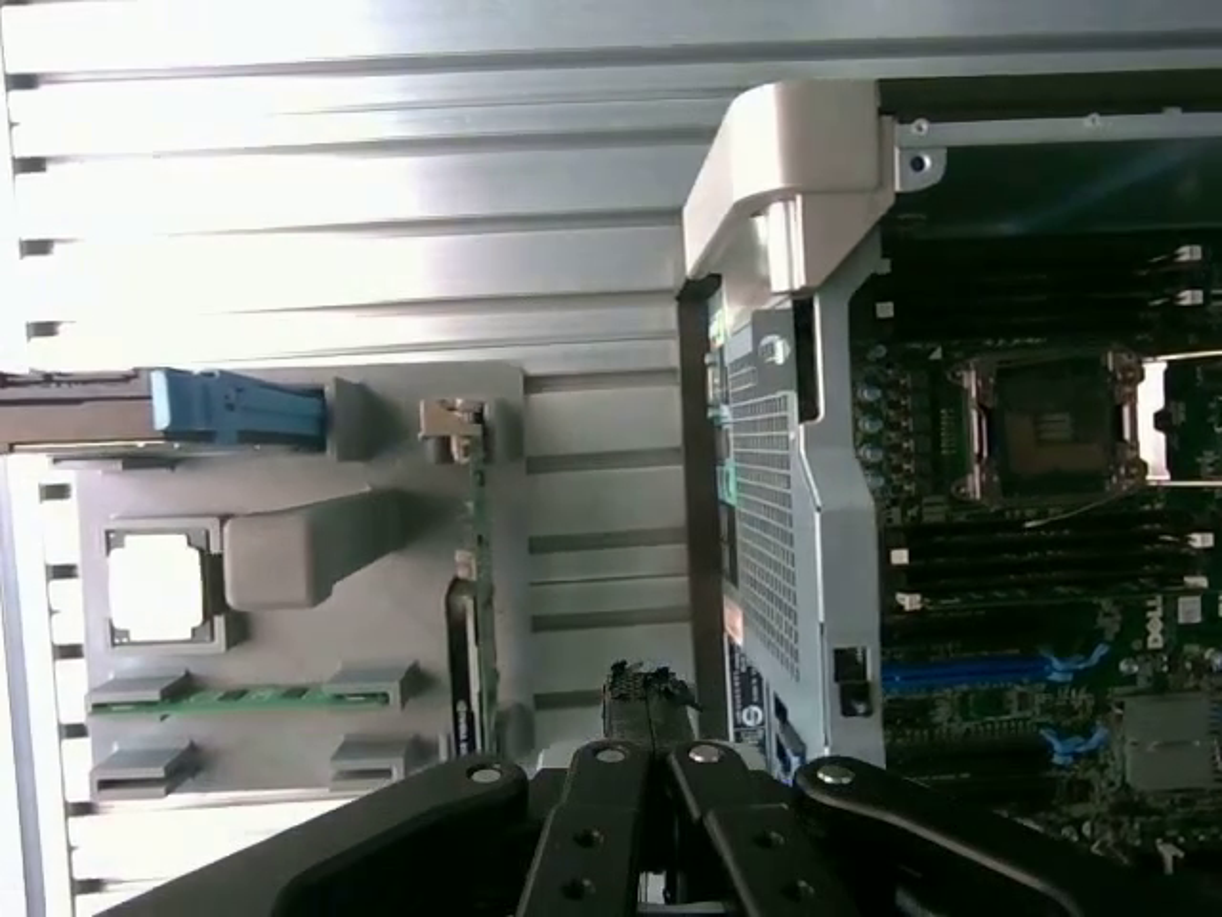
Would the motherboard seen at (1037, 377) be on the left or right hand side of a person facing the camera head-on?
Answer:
left
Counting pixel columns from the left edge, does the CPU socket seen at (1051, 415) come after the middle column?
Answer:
yes
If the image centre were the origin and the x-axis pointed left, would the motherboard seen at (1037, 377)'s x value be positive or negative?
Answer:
negative
